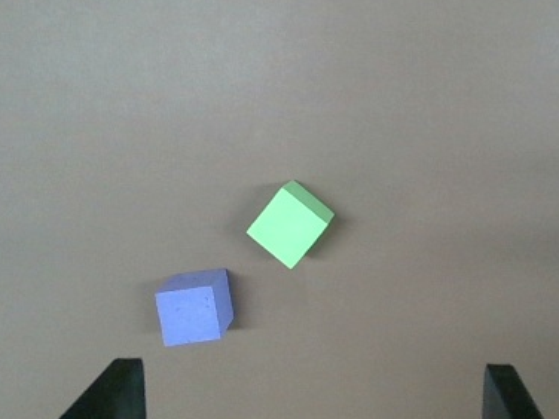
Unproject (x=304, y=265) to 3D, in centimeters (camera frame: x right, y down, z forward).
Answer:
(2.9, 6.2, 65.5)

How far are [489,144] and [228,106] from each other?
286mm

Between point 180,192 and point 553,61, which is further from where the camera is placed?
point 180,192

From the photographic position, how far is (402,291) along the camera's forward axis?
2.112 ft

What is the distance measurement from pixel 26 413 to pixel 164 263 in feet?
0.86

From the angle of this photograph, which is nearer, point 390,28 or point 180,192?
point 390,28

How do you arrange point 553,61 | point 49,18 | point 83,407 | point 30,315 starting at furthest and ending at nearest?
point 30,315 > point 49,18 > point 553,61 > point 83,407

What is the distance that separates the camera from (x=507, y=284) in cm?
62.3

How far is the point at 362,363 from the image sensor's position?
669 millimetres

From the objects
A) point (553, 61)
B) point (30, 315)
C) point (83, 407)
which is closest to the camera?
point (83, 407)

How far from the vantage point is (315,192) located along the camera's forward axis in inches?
25.02

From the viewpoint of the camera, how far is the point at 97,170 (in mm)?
671

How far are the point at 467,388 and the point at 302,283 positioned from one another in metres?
0.23

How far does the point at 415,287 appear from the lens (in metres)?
0.64

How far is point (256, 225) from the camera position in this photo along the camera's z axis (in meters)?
0.59

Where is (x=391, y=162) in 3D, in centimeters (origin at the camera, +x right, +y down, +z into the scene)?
(12.2, -5.1, 61.5)

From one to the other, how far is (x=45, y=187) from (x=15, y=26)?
0.18m

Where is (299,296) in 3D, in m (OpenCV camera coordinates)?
(0.024, 0.098, 0.664)

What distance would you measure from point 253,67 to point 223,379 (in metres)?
0.36

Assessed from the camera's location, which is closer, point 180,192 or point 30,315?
point 180,192

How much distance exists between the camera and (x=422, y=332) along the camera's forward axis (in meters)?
0.65

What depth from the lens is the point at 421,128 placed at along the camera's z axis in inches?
23.71

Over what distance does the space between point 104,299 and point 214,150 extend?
22.1 centimetres
